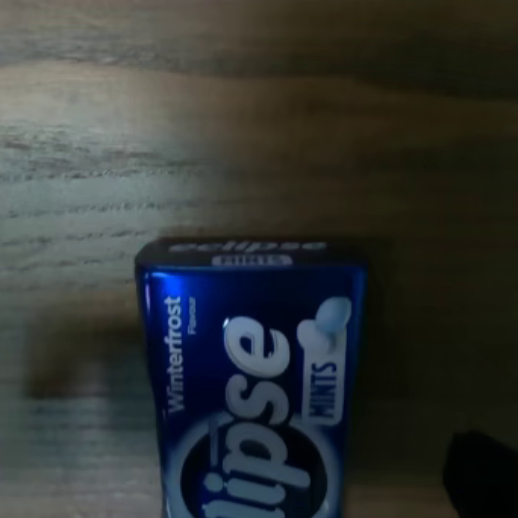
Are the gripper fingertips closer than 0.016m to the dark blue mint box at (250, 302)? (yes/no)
no
